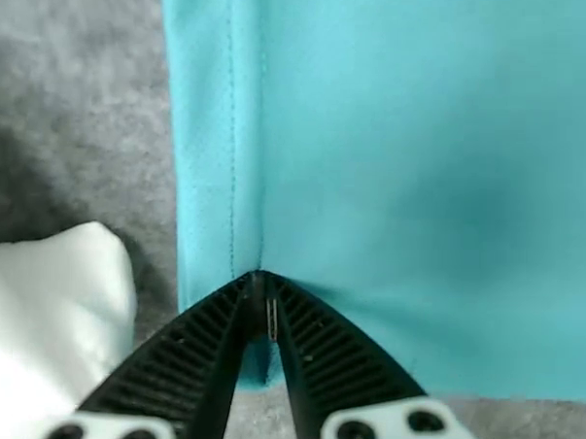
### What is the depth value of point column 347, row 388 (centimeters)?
8.6 centimeters

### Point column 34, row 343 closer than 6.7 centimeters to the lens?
no

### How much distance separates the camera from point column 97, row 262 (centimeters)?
10.4 centimeters

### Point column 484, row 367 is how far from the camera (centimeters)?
13.7 centimeters

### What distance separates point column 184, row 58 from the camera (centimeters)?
9.4 centimeters

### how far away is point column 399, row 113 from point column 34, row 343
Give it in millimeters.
91 millimeters

